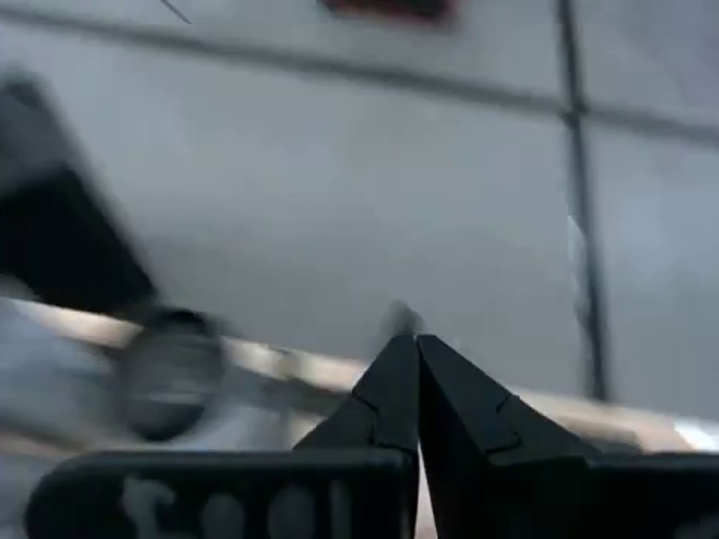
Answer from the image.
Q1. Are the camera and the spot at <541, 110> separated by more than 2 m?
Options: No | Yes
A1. No

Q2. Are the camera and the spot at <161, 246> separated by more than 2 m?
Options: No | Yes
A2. No

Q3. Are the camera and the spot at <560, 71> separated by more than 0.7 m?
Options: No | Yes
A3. Yes

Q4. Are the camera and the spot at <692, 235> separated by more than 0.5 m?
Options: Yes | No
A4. Yes

